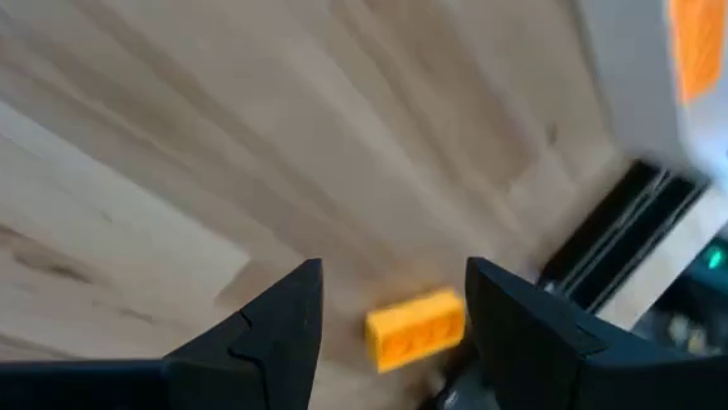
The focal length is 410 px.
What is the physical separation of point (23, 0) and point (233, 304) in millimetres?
162

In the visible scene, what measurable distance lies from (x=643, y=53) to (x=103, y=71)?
0.889ft

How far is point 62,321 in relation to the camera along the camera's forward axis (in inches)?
7.56

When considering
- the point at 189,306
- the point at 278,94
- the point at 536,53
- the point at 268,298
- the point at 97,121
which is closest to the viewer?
the point at 268,298

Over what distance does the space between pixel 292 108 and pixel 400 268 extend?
126mm

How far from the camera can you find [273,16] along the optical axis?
0.18 meters

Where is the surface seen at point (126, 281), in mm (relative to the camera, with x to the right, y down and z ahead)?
(-117, 37, 198)

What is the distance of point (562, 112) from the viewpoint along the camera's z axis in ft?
0.91

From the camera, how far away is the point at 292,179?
0.21 m

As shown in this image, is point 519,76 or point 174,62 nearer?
point 174,62

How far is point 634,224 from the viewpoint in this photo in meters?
0.33

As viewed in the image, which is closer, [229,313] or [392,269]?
[229,313]

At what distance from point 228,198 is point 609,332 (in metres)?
0.18

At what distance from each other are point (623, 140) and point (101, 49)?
33.4cm

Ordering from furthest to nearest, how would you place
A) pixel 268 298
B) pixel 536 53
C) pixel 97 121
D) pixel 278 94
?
1. pixel 536 53
2. pixel 278 94
3. pixel 97 121
4. pixel 268 298

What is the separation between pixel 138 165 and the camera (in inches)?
7.16

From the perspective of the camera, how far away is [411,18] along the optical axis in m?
0.21

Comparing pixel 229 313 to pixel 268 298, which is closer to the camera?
pixel 268 298

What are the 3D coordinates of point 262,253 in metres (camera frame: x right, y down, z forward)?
(-0.056, 0.026, 0.222)

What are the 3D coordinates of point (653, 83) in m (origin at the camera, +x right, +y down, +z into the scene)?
(0.168, -0.070, 0.236)

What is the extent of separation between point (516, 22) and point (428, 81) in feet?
0.22

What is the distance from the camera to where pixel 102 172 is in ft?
0.58

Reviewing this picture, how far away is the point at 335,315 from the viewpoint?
25.9cm
